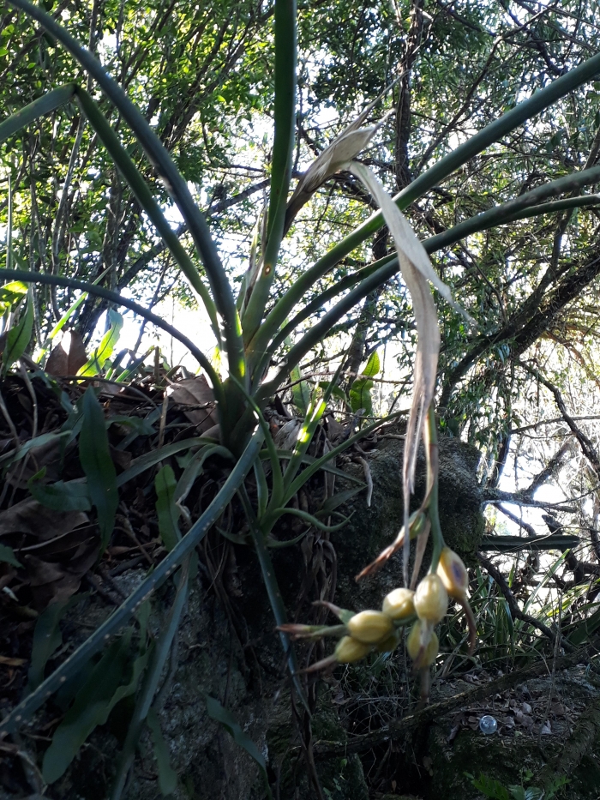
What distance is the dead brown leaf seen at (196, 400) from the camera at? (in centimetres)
About 132.8 cm
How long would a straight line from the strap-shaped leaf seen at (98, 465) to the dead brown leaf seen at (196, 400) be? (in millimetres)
About 231 mm
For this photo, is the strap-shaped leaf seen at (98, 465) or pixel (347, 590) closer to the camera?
The strap-shaped leaf seen at (98, 465)
